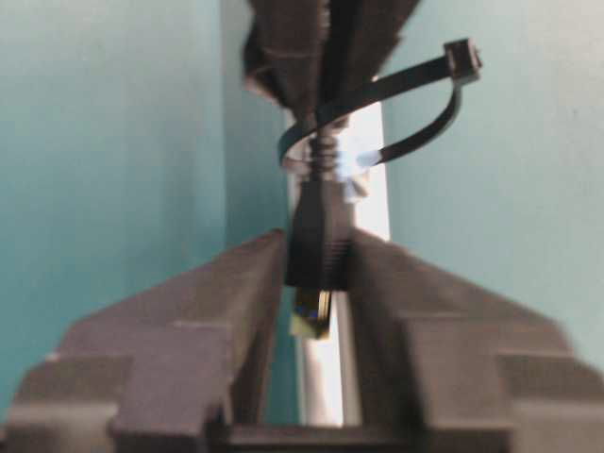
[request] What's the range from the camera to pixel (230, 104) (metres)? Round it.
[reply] 0.22 metres
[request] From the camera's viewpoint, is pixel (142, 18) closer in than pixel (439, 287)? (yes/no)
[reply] no
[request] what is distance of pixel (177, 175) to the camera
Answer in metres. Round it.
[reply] 0.21 metres
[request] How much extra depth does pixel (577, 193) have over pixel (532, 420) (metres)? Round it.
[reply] 0.16 metres
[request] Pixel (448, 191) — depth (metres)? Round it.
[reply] 0.22 metres
